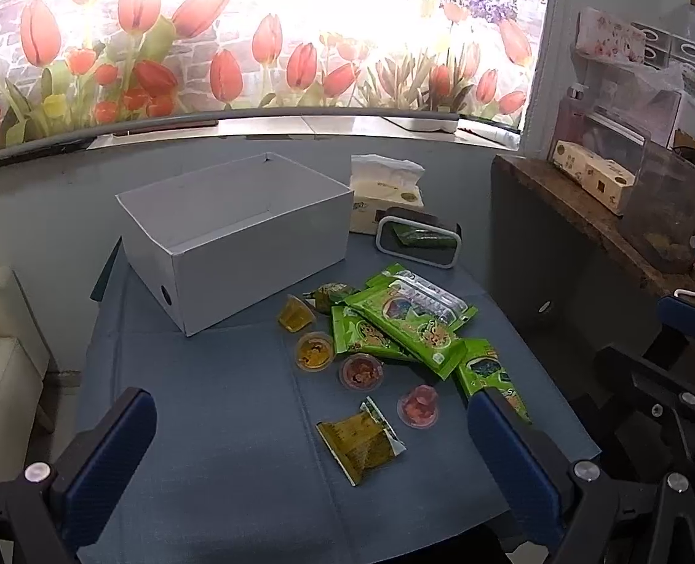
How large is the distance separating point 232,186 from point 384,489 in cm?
51.5

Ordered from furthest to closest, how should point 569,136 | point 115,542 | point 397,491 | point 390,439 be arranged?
point 569,136
point 390,439
point 397,491
point 115,542

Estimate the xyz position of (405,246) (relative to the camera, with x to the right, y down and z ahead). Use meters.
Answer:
(0.096, -0.059, 0.616)

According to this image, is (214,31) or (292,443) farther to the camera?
(214,31)

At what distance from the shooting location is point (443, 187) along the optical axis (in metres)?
0.897

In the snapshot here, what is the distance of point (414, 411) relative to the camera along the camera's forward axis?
14.94 inches

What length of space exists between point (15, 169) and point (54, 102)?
0.202m

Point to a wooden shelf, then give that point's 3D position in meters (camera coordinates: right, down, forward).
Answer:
(616, 223), at (0.571, -0.120, 0.644)

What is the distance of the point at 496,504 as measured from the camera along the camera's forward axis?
306mm

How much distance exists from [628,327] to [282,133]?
4.418 feet

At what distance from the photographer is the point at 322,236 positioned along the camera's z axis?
0.533 metres

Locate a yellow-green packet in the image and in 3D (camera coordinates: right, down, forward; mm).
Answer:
[361, 438], at (15, 147, 333)

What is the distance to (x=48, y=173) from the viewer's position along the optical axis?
0.580m

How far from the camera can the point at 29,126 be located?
472 millimetres

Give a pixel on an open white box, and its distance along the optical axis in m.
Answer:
(235,239), 0.411 m

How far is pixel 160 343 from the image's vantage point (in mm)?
414

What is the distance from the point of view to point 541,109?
2.708 feet

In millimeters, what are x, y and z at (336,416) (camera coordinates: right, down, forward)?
(-10, 139, 374)

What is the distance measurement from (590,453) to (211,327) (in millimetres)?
499

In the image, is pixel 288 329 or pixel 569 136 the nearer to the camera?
pixel 288 329

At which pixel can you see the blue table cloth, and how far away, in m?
(223, 458), 0.316 m
